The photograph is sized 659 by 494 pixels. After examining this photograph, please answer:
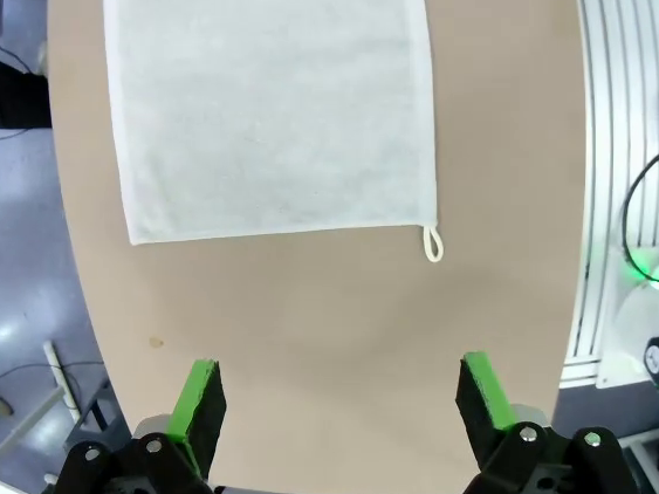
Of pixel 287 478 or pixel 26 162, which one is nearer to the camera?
pixel 287 478

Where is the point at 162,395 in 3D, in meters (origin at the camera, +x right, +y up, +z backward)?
(-0.230, -0.201, -0.526)

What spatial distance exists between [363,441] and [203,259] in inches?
11.90

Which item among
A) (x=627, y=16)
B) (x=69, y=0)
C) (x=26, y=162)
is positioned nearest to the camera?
(x=69, y=0)

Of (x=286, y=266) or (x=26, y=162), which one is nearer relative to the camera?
(x=286, y=266)

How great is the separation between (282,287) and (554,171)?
1.005 feet

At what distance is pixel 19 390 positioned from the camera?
1891 mm

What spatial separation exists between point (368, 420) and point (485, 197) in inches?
11.80

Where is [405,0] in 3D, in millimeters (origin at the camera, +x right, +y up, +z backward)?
(70, 231, -348)

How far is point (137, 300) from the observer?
485mm

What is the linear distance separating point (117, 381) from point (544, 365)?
564mm

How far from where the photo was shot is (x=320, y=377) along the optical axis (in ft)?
1.576

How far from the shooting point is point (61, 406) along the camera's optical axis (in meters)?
1.816

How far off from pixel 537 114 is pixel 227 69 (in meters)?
0.307

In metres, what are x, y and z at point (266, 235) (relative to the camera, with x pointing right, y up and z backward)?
(-0.066, 0.012, -0.437)

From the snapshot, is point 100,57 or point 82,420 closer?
point 100,57

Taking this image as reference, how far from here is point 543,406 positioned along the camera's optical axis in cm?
45.5

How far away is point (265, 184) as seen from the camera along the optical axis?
42.0cm

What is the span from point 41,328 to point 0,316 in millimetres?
339

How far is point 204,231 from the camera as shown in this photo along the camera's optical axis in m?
0.445

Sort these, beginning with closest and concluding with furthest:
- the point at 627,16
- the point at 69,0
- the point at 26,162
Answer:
1. the point at 69,0
2. the point at 627,16
3. the point at 26,162

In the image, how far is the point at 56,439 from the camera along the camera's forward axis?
1.927 m

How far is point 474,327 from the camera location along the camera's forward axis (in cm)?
43.6
